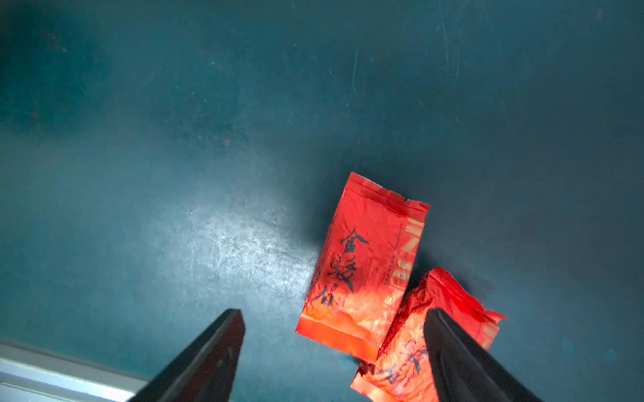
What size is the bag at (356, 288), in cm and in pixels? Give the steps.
Physical size ≈ 9.7 cm
Edges: (336, 349), (390, 191)
Apparent size = √((390 − 336)² + (349 − 191)²) = 167 px
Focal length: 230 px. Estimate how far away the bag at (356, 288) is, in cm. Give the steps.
Distance from the camera = focal length × physical size ÷ apparent size = 230 × 9.7 ÷ 167 = 13.4 cm
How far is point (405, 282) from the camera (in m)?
0.137
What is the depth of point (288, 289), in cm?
16.5
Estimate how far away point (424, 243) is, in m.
0.162
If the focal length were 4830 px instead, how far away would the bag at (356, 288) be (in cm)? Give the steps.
Distance from the camera = focal length × physical size ÷ apparent size = 4830 × 9.7 ÷ 167 = 280.5 cm
